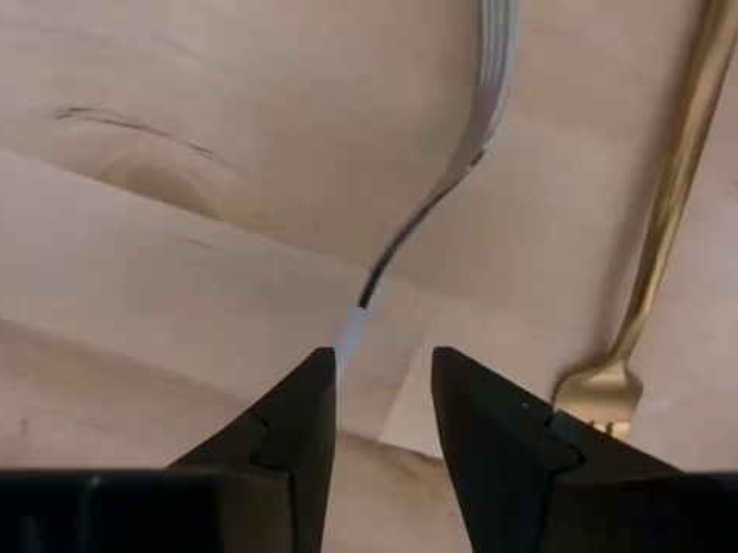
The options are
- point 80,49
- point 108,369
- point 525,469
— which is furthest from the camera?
point 108,369

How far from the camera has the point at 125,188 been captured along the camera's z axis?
109 mm

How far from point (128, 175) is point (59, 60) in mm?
26

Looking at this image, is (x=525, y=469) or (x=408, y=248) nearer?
(x=525, y=469)

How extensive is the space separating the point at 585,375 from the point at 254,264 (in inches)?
3.56

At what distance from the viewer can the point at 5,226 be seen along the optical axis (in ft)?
0.358

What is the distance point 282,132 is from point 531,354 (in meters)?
0.083

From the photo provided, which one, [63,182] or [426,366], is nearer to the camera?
[63,182]

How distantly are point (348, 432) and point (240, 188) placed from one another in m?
0.070

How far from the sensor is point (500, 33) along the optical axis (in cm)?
10.7

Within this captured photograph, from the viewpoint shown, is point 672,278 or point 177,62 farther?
point 672,278

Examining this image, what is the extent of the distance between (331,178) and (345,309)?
0.032 m

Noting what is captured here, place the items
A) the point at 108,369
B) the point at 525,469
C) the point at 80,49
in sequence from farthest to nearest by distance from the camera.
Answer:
the point at 108,369 > the point at 80,49 > the point at 525,469

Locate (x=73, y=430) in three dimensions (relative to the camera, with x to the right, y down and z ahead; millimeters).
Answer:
(-78, 41, 126)

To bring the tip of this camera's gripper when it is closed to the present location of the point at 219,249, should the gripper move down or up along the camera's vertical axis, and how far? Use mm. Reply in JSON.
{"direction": "up", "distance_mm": 25}

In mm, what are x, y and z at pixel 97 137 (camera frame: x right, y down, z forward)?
(-59, -30, 105)

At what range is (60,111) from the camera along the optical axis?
0.338ft

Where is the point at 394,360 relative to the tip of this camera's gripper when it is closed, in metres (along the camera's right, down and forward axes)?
(0.001, 0.002, 0.019)

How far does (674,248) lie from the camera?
4.96 inches

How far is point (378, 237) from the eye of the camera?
11.8 cm

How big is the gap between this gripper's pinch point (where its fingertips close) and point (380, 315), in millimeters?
18

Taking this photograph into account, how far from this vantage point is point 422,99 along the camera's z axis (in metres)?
0.109

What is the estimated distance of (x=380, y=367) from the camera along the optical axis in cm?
12.8

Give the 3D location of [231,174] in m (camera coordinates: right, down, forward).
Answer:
(-0.031, -0.023, 0.110)

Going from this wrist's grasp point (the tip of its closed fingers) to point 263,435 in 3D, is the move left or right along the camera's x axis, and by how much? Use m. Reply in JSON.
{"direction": "left", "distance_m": 0.019}

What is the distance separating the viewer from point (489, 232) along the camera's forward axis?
0.120 metres

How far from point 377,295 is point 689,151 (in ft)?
0.260
